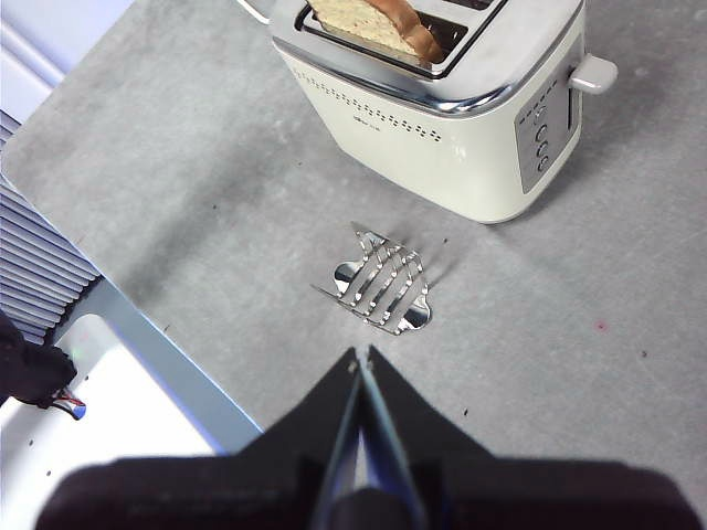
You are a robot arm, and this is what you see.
What move in the gripper's own frame would carry the fingertips to the bread?
right 0.7 inches, up 3.9 inches, forward 11.1 inches
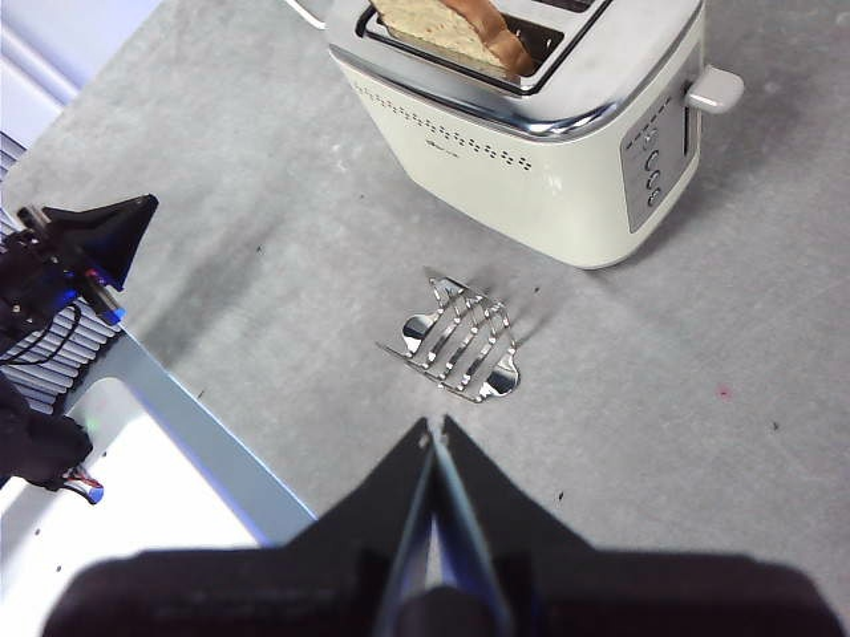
What move in the gripper's own frame would carry the fingertips to the toaster?
right 3.0 inches, up 1.3 inches, forward 9.7 inches
